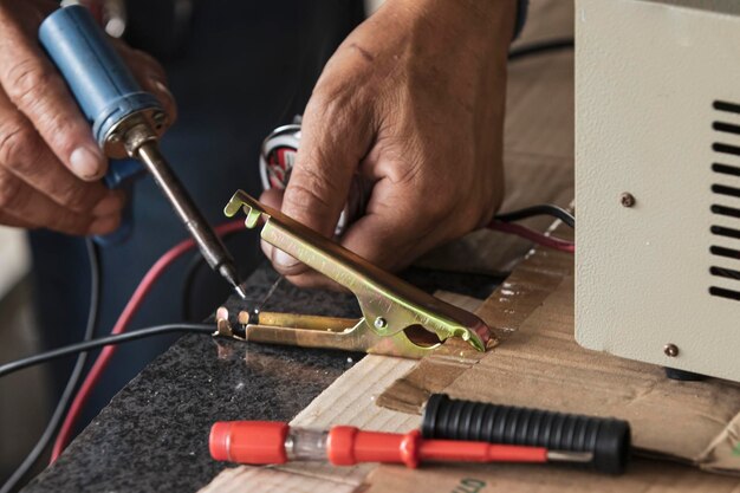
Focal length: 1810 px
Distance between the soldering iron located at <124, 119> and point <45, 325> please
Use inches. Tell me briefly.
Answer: Roughly 19.0in in a straight line.
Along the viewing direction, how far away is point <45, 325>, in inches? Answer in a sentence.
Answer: I'd estimate 56.9in.
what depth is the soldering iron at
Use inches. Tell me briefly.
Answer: Approximately 39.3in.
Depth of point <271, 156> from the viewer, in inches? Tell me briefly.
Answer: 41.0in.
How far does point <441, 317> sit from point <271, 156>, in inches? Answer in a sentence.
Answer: My estimate is 7.1in.
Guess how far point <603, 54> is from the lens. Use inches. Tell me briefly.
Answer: 32.2in, roughly.
